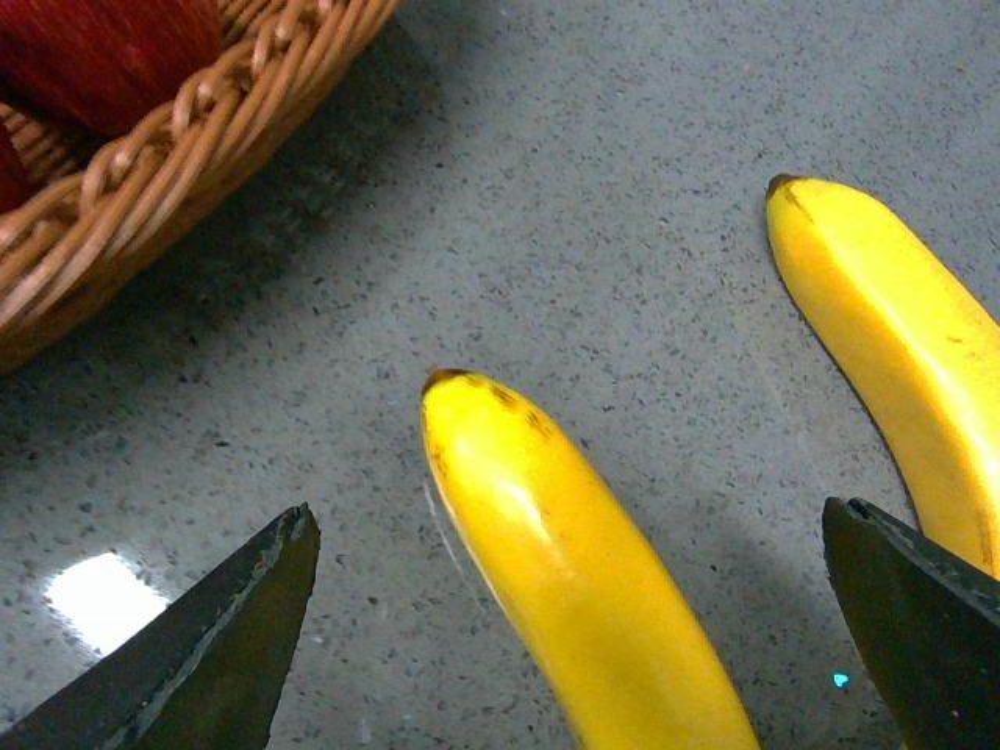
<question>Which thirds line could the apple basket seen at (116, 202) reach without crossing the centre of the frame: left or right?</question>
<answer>Left</answer>
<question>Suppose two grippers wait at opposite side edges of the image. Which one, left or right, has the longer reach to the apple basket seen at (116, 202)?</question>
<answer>Right</answer>
